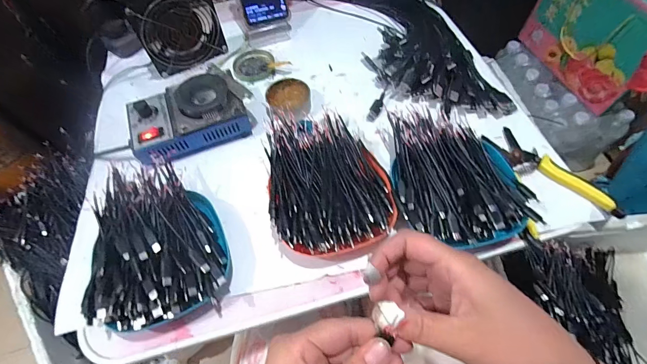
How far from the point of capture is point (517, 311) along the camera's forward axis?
0.201 meters

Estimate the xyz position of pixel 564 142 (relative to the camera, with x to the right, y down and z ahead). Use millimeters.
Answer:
(660, -107, 890)

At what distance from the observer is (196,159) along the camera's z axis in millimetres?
444

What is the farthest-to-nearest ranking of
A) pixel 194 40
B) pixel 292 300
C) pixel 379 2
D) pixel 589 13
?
pixel 589 13
pixel 379 2
pixel 194 40
pixel 292 300

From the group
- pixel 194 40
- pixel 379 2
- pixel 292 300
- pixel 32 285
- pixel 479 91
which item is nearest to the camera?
pixel 292 300

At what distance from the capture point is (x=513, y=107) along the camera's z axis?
0.454m

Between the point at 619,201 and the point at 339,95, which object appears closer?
the point at 339,95

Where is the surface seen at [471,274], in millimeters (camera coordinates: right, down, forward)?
(96, 60, 211)

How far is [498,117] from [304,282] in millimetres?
345

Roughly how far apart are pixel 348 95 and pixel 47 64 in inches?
22.32

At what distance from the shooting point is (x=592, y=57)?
0.761m

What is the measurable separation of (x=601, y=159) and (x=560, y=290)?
1.945ft

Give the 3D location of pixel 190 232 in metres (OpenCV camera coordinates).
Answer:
(-0.144, 0.054, 0.351)

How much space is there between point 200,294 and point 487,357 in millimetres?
254

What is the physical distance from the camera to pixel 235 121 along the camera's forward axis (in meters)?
0.431

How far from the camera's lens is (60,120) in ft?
2.327

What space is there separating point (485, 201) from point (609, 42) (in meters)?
0.674

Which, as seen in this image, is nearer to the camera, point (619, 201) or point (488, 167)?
point (488, 167)

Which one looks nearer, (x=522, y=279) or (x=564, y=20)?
(x=522, y=279)

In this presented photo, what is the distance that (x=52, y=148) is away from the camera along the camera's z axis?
71.7cm

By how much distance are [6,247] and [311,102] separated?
71.4 cm

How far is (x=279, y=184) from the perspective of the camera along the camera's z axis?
0.365m

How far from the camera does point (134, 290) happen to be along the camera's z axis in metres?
0.297
